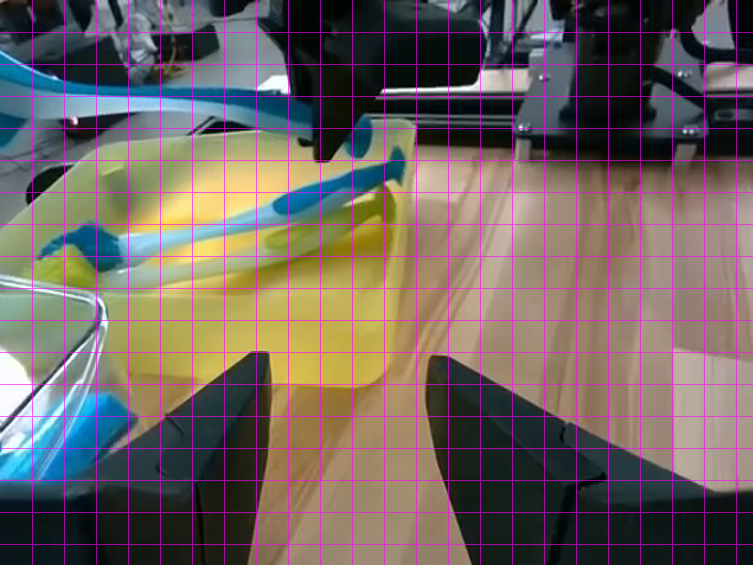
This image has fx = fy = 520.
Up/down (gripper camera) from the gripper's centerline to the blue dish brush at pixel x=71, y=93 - up
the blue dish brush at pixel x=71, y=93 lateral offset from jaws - left by 4.8 inches
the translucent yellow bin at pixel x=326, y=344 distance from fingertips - 5.6 inches
